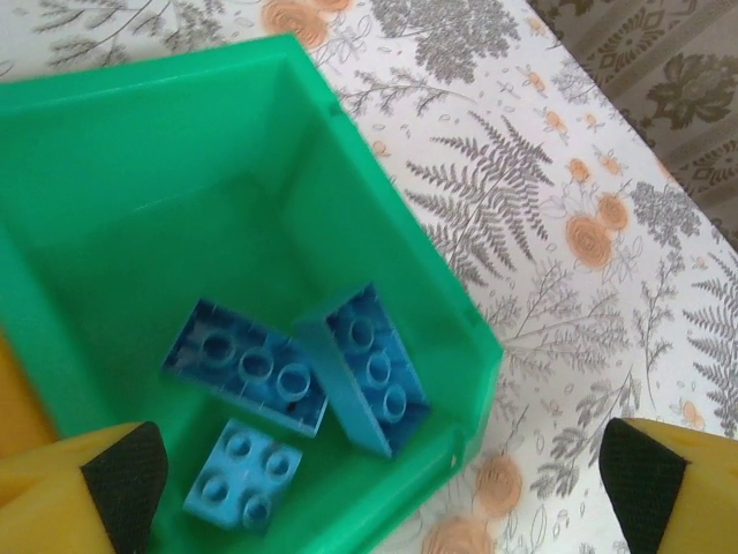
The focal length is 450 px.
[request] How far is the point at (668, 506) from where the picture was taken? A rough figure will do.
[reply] 7 cm
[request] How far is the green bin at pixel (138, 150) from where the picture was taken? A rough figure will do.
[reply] 16 cm
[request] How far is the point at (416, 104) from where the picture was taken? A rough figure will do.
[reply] 29 cm
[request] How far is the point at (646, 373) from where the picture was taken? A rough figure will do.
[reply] 29 cm
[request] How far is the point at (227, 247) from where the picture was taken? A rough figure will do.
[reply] 21 cm
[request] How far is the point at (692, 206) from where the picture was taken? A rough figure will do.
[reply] 37 cm
